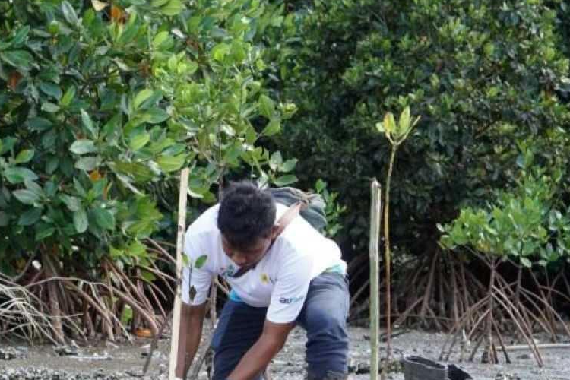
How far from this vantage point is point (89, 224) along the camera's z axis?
1489cm

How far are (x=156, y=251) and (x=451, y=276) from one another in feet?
11.6

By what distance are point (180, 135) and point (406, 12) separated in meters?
4.66

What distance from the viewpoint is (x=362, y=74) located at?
62.1ft

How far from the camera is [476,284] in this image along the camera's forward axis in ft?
65.9

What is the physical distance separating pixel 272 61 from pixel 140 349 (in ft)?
15.1

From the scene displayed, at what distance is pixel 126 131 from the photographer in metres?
14.6

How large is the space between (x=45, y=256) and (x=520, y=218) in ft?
10.8

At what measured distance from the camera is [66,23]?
47.5 ft

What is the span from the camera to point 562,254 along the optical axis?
18.6 metres

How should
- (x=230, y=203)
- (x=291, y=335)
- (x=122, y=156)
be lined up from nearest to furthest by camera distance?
(x=230, y=203)
(x=122, y=156)
(x=291, y=335)

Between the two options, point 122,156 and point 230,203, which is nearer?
point 230,203

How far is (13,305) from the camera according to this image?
15338 mm

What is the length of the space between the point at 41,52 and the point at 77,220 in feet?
3.67

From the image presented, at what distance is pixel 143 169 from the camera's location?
48.4ft

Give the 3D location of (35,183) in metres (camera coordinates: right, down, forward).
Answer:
(-1.56, -0.04, 14.67)

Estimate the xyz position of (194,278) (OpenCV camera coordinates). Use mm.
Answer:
(-398, 391, 10404)

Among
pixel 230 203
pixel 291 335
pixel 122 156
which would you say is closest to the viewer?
pixel 230 203

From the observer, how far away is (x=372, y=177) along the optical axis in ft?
63.3

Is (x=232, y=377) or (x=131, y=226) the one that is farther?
(x=131, y=226)

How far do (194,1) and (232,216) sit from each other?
684 cm

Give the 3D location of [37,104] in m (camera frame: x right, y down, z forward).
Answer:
(-1.58, -0.55, 15.05)

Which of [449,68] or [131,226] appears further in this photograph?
[449,68]
